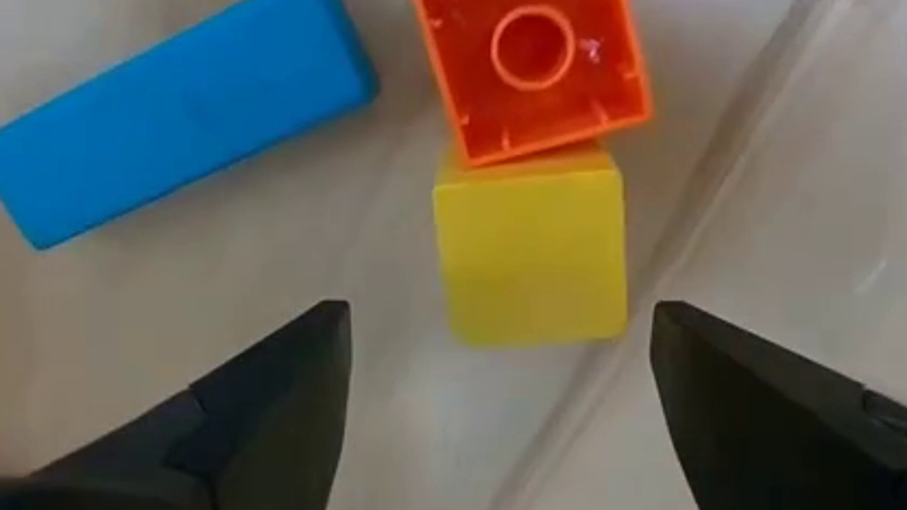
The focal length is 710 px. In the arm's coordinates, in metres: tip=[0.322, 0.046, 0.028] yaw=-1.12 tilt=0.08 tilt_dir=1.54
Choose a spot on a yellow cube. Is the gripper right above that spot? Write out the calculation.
Yellow cube: at (528, 212)
Going straight down, the gripper lands at: (505, 305)
Error right in the picture: about 0.003 m
Error up in the picture: about 0.016 m
Picture right, in the arm's axes = (cos(yaw), sin(yaw)) = (cos(-1.12), sin(-1.12)) = (0.436, -0.900)
Picture up, in the arm's axes = (-sin(yaw), cos(yaw)) = (0.900, 0.436)
Move = error right * picture right + error up * picture up = 0.003 * (0.436, -0.900) + 0.016 * (0.900, 0.436) = (0.016, 0.004) m
Target = tip + move = (0.322, 0.046) + (0.016, 0.004) = (0.338, 0.050) m
Length of the move = sqrt(0.016^2 + 0.004^2) = 0.016 m
Lined up (within 0.02 m)? 0.016 < 0.02, so yes
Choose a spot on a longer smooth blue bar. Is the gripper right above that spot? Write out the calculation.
Longer smooth blue bar: at (262, 70)
Going straight down, the gripper lands at: (505, 305)
Error right in the picture: about -0.043 m
Error up in the picture: about 0.036 m
Picture right, in the arm's axes = (cos(yaw), sin(yaw)) = (cos(-1.12), sin(-1.12)) = (0.436, -0.900)
Picture up, in the arm's axes = (-sin(yaw), cos(yaw)) = (0.900, 0.436)
Move = error right * picture right + error up * picture up = -0.043 * (0.436, -0.900) + 0.036 * (0.900, 0.436) = (0.014, 0.054) m
Target = tip + move = (0.322, 0.046) + (0.014, 0.054) = (0.336, 0.100) m
Length of the move = sqrt(0.014^2 + 0.054^2) = 0.056 m
Lined up (within 0.02 m)? 0.056 >= 0.02, so no
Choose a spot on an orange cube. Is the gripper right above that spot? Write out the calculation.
Orange cube: at (524, 9)
Going straight down, the gripper lands at: (505, 305)
Error right in the picture: about 0.002 m
Error up in the picture: about 0.047 m
Picture right, in the arm's axes = (cos(yaw), sin(yaw)) = (cos(-1.12), sin(-1.12)) = (0.436, -0.900)
Picture up, in the arm's axes = (-sin(yaw), cos(yaw)) = (0.900, 0.436)
Move = error right * picture right + error up * picture up = 0.002 * (0.436, -0.900) + 0.047 * (0.900, 0.436) = (0.043, 0.019) m
Target = tip + move = (0.322, 0.046) + (0.043, 0.019) = (0.365, 0.065) m
Length of the move = sqrt(0.043^2 + 0.019^2) = 0.047 m
Lined up (within 0.02 m)? 0.047 >= 0.02, so no
